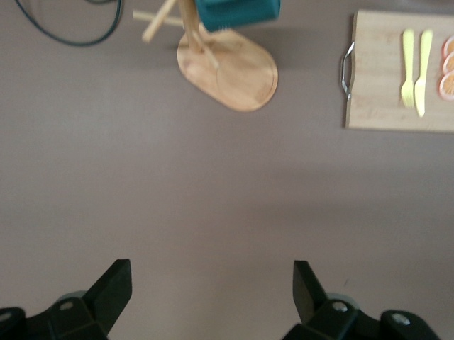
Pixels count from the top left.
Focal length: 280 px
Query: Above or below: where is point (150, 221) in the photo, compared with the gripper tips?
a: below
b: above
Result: b
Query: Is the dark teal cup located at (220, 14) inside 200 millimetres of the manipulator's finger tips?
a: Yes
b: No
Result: b
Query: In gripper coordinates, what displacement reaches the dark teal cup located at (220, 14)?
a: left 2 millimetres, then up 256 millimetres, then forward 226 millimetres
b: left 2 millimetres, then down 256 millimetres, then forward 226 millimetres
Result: a
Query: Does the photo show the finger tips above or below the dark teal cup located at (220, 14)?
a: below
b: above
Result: a
